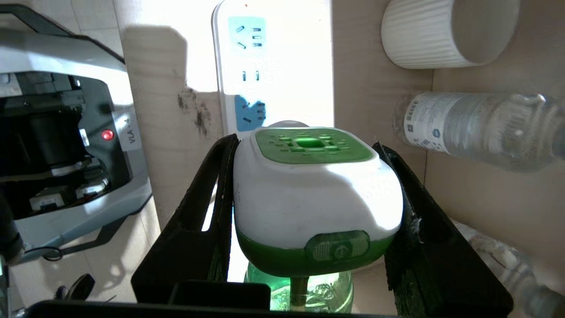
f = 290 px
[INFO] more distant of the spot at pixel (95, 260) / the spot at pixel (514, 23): the spot at pixel (95, 260)
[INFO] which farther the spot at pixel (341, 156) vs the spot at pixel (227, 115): the spot at pixel (227, 115)
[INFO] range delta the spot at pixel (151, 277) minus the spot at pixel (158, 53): -19.6 centimetres
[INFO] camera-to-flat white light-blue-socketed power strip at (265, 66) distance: 26.2 centimetres
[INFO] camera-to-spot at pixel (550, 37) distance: 25.6 centimetres
